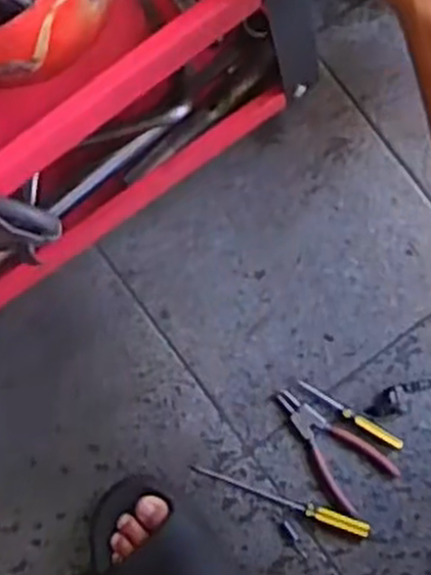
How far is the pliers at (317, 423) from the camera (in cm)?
80.4
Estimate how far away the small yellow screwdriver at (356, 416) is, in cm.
79.2
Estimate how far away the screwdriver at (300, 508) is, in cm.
80.0
